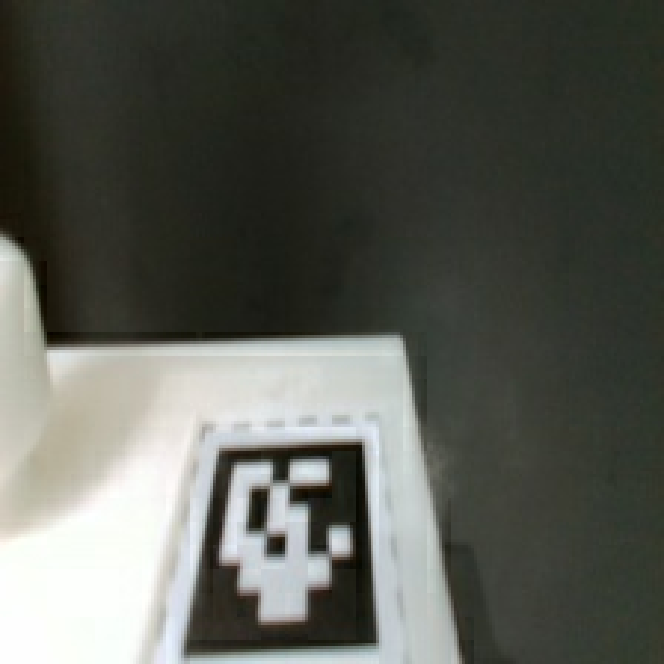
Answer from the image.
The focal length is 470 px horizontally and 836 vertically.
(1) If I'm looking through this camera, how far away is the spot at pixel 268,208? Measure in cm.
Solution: 13.2cm.
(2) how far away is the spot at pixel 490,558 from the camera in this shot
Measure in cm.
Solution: 16.5cm.
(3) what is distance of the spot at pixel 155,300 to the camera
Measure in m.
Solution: 0.138m.
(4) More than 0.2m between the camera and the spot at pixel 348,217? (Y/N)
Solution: N.
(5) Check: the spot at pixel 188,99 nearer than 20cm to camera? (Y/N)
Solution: Y.
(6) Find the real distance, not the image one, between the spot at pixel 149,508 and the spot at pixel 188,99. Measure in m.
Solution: 0.075m.
